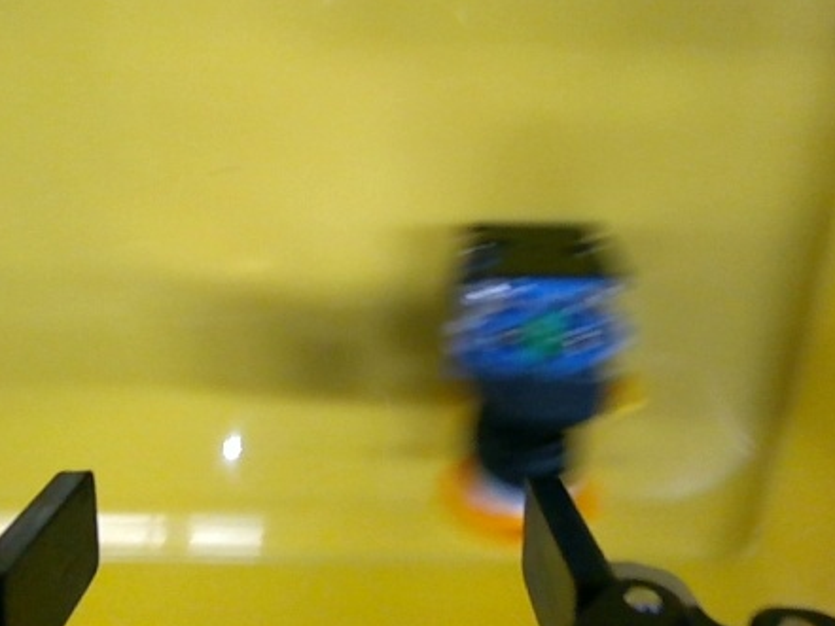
Using clock directions with 12 straight ahead, is the yellow tray at x=137, y=148 nearer 9 o'clock or 3 o'clock for someone in front of the camera facing it?
[a] 3 o'clock
[b] 9 o'clock
-> a
To reach the yellow tray at x=137, y=148 from the image centre, should the gripper move away from or towards the image's right edge?
[a] away from
[b] towards
-> a
